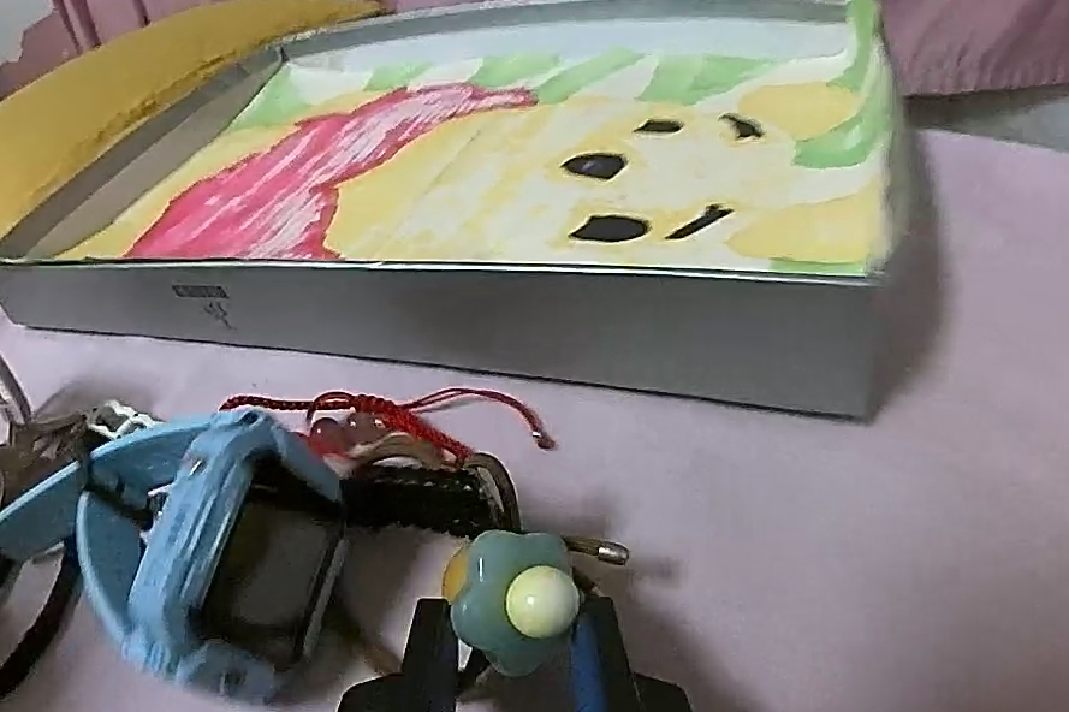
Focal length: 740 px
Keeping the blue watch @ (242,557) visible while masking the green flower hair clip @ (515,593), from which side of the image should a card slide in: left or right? Right.
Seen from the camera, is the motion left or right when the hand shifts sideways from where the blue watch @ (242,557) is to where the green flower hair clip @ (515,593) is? Right.
